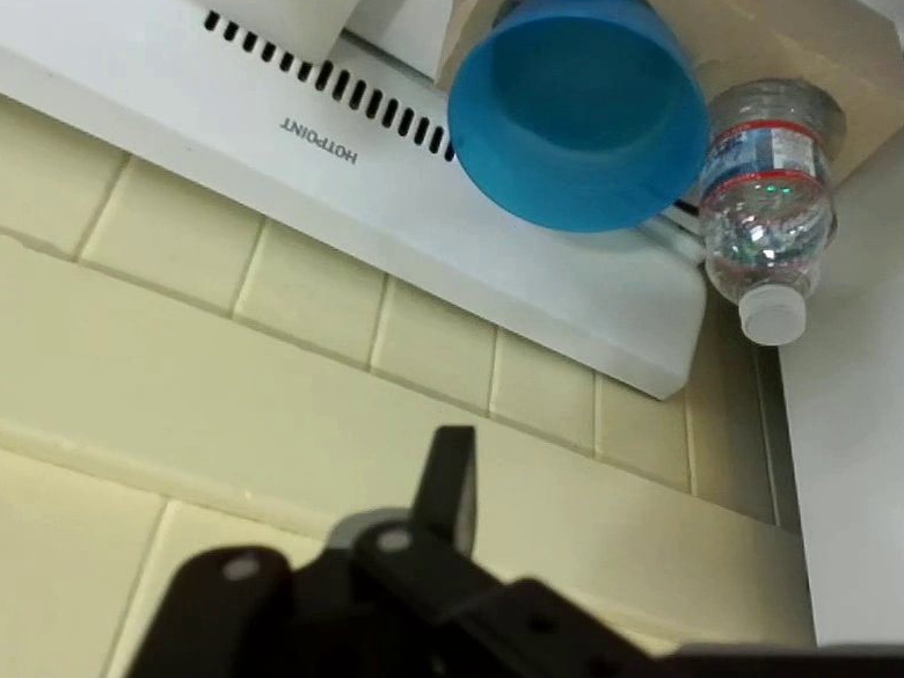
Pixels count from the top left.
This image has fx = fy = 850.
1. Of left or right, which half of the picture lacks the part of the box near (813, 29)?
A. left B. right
A
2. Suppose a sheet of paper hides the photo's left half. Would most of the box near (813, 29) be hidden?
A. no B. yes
A
